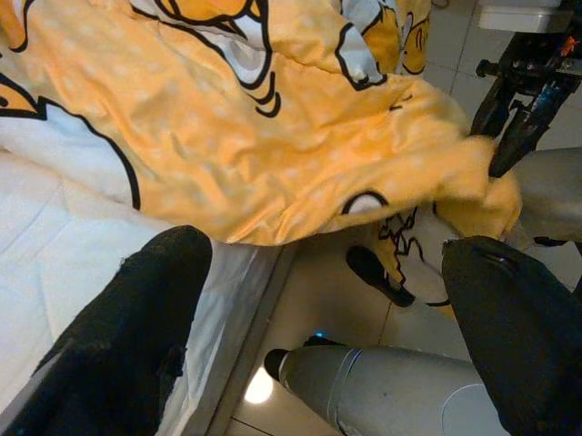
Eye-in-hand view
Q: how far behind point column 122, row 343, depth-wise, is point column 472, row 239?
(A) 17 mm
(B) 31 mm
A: (B) 31 mm
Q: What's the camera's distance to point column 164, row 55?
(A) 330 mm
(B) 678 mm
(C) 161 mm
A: (A) 330 mm
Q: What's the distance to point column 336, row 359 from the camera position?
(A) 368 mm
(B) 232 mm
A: (A) 368 mm
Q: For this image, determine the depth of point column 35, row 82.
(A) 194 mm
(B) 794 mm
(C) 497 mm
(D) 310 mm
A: (D) 310 mm
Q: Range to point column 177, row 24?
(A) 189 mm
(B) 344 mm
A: (B) 344 mm
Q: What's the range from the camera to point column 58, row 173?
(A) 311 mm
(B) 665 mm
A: (A) 311 mm
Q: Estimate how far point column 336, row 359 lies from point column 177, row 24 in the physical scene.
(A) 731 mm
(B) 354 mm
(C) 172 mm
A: (B) 354 mm
